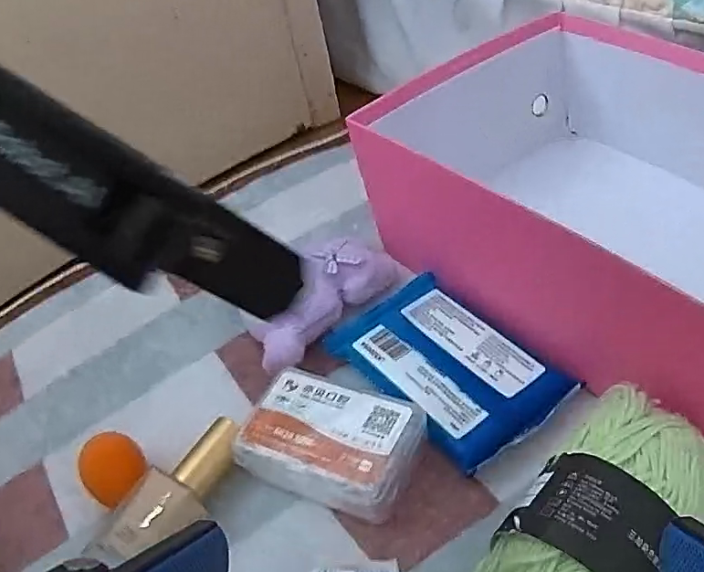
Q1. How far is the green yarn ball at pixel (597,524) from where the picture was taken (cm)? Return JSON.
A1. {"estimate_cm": 23.6}

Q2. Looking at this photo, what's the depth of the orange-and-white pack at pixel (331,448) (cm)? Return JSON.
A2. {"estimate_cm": 32.6}

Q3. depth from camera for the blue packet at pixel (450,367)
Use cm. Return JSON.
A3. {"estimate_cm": 36.8}

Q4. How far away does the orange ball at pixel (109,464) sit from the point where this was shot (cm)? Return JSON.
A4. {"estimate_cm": 34.6}

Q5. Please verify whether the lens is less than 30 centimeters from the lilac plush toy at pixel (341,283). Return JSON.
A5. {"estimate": false}

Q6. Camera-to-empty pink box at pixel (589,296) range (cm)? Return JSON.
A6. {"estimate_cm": 30.4}

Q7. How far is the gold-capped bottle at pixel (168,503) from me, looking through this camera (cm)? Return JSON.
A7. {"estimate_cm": 32.4}

